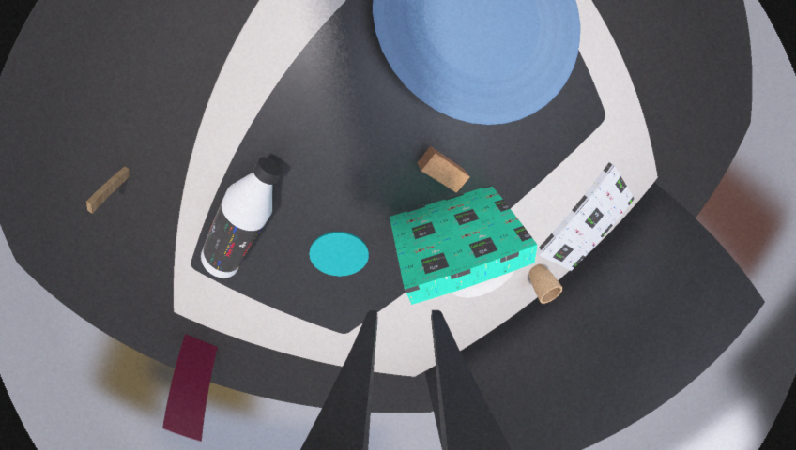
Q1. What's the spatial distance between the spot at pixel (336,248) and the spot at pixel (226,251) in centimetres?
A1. Approximately 15.5 centimetres

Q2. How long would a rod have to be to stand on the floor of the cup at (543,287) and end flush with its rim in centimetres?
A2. Approximately 6.5 centimetres

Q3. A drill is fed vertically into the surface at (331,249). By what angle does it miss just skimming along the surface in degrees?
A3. Approximately 90°

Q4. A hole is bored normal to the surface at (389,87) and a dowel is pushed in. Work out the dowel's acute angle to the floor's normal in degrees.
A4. Approximately 0°

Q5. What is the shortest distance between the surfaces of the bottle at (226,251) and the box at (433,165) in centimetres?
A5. Approximately 15.4 centimetres

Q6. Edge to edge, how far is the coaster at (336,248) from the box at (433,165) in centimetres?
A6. Approximately 13.4 centimetres

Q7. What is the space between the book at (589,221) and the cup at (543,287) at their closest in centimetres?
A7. Approximately 1.8 centimetres

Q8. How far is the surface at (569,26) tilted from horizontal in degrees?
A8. Approximately 21°

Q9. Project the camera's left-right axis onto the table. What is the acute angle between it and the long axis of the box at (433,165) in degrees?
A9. Approximately 35°

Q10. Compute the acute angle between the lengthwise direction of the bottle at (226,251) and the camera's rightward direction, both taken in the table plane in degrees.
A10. Approximately 47°

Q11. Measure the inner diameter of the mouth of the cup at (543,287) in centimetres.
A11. Approximately 4.4 centimetres

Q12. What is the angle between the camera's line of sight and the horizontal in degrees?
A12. Approximately 51°

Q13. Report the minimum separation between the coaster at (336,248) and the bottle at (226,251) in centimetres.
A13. Approximately 8.0 centimetres

